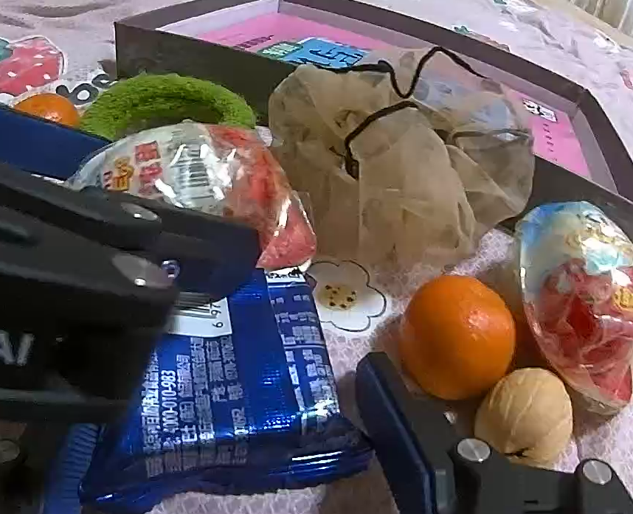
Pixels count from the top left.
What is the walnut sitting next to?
The walnut is next to a small orange fruit.
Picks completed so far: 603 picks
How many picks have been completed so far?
603 picks
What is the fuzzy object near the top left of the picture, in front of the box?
A green fuzzy ring
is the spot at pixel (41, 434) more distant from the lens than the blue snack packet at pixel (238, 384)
no
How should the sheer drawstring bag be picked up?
Gently, pinching the thin fabric without snagging it
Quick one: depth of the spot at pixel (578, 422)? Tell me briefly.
From the lens, the spot at pixel (578, 422) is about 13.0 cm away.
